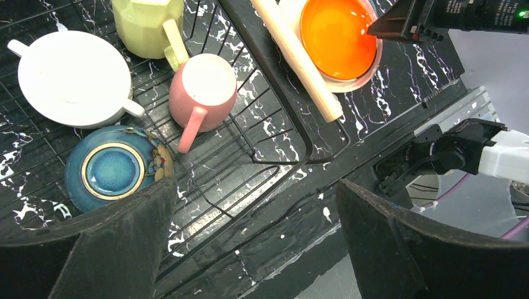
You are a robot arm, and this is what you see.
> What's the along-axis gap between the gripper tips and the bowl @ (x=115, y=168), in millimetres?
85 millimeters
> Tell me how far the end effector's fingertips are from the white cup. [millimetres]
263 millimeters
> Would the gripper have to move left or right to meet the pink mug?
left
